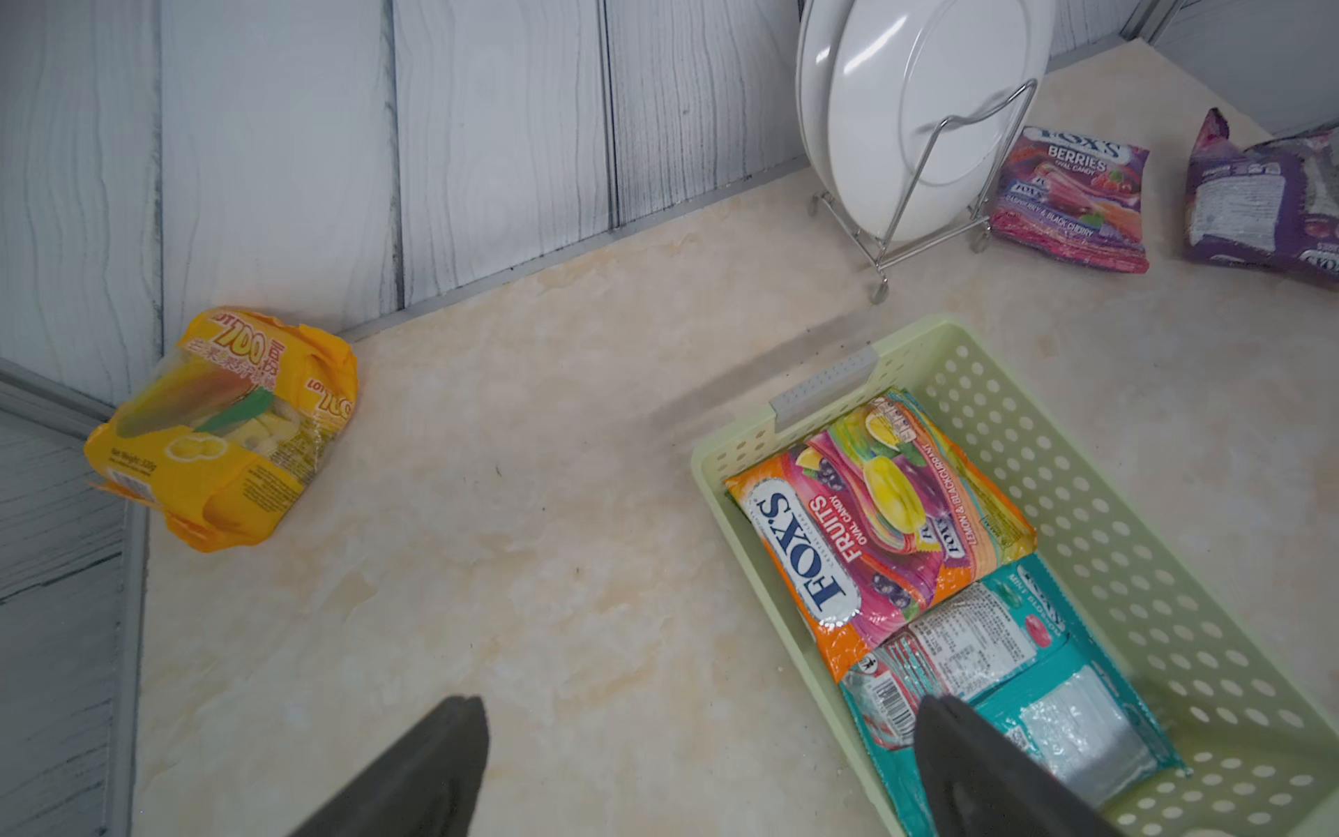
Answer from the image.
The basket seen at column 1192, row 687 sits toward which compass direction, west or east, if this photo was taken with the camera level and looking south?
1: east 2: west
2

Where should a robot be, right or left of the basket seen at column 1192, row 687, to pull it away from the side edge of the picture it's nearest?
1: right 2: left
2

